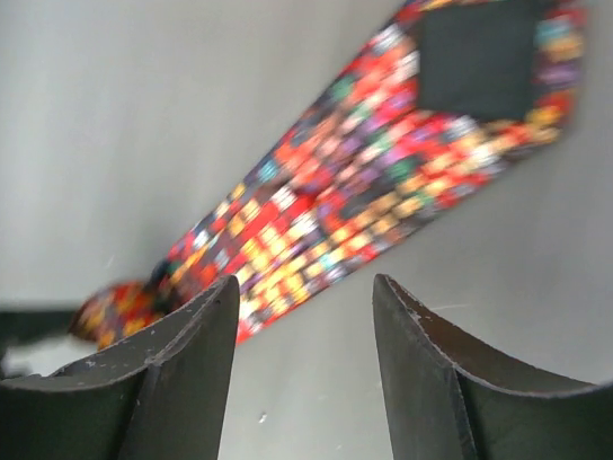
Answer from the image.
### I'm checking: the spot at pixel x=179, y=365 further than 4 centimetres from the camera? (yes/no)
yes

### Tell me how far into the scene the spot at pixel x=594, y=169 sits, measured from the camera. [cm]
I'd estimate 14.9 centimetres.

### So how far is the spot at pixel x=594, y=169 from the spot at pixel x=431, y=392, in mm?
The distance is about 118 millimetres.

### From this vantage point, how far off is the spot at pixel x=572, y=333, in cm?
Maybe 16.1 centimetres.

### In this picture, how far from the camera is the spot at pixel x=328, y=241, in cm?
20.9 centimetres or so.

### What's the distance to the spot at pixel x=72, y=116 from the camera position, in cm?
The depth is 30.9 centimetres.

